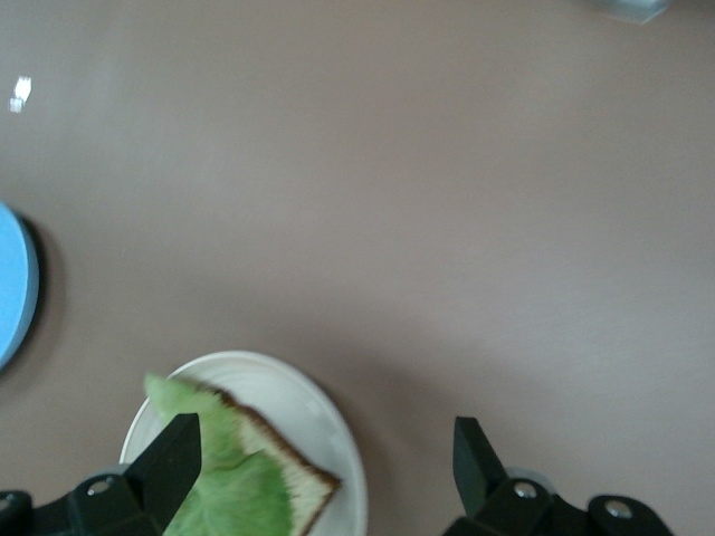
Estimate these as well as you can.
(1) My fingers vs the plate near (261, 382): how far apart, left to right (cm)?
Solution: left: 6.2
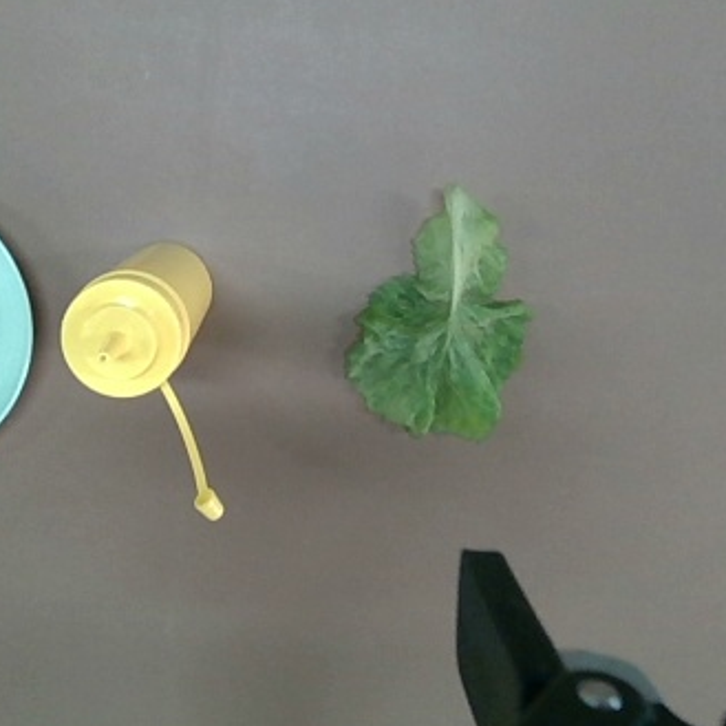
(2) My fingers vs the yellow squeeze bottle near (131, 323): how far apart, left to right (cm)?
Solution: left: 5.6
